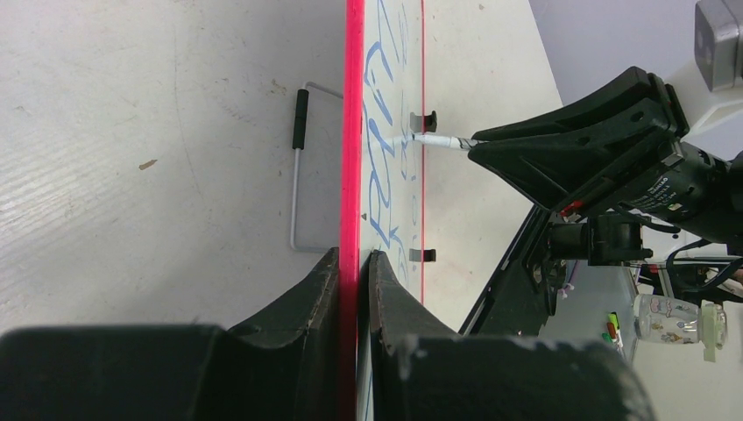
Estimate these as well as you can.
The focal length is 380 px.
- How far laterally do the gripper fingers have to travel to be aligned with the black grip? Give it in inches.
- Left by 2.3 in
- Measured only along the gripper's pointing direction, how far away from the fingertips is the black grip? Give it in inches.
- 8.6 in
